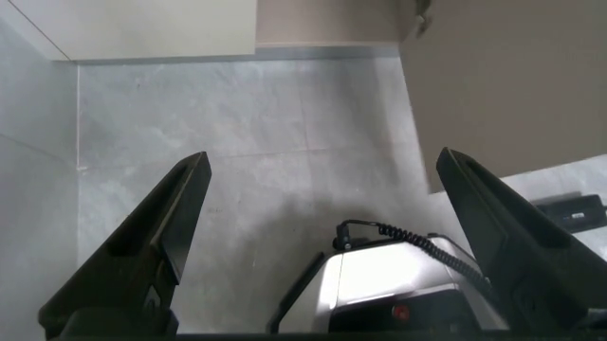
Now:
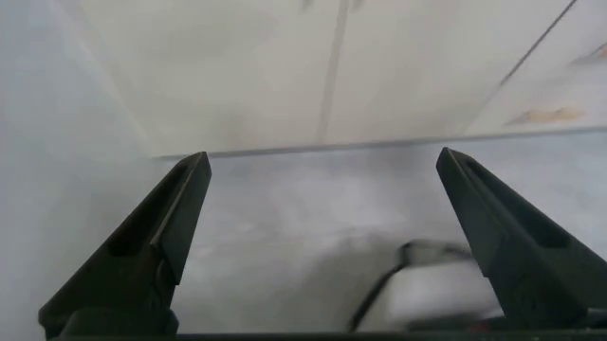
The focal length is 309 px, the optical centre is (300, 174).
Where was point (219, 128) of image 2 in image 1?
[123, 26]
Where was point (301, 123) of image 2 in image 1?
[227, 25]
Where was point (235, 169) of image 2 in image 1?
[159, 78]
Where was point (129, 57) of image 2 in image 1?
out of view
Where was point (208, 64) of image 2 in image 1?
out of view
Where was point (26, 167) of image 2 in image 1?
out of view
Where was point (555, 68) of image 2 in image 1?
out of view
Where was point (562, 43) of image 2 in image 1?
out of view
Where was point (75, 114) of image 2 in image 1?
out of view
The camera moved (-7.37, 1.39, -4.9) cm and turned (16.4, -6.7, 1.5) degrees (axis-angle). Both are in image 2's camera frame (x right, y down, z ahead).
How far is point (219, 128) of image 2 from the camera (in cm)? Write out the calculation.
Same point in image 1: (123, 26)
Lens distortion: small
With the camera's turn undone = (123, 26) rotated by (-16.4, 6.7, -1.5) degrees = (178, 132)
Shift in x = 178 - 219 = -41 px
Pixels from centre = 178 - 300 = -122 px
Depth = (focal length * move right - pixels from centre * move ahead) / shift = (309 * (-7.37) - (-122) * (-4.9)) / (-41) = (-2277.33 - 597.8) / (-41) = -2875.13 / (-41) = 70.1 cm
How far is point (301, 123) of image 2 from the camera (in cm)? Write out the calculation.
Same point in image 1: (227, 25)
Lens distortion: small
With the camera's turn undone = (227, 25) rotated by (-16.4, 6.7, -1.5) degrees = (267, 126)
Shift in x = 267 - 301 = -34 px
Pixels from centre = 267 - 300 = -33 px
Depth = (focal length * move right - pixels from centre * move ahead) / shift = (309 * (-7.37) - (-33) * (-4.9)) / (-34) = (-2277.33 - 161.7) / (-34) = -2439.03 / (-34) = 71.7 cm
